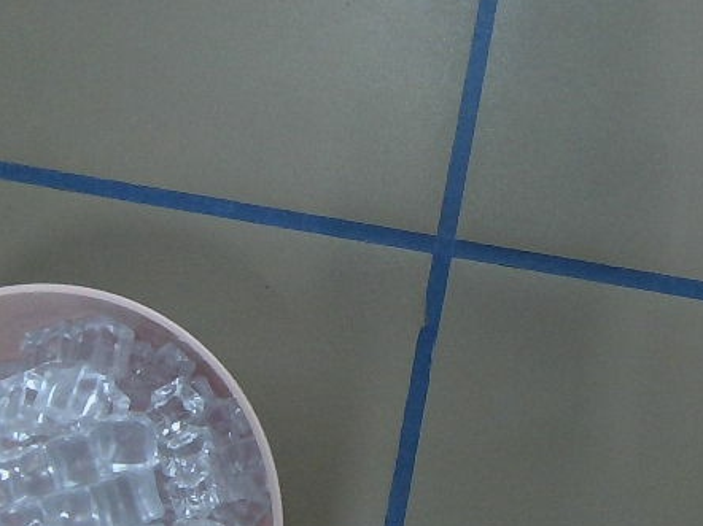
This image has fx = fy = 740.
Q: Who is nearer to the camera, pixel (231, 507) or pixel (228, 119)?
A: pixel (231, 507)
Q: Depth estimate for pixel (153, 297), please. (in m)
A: 0.407
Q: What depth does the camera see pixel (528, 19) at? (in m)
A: 0.410
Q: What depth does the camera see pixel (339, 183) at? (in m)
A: 0.407
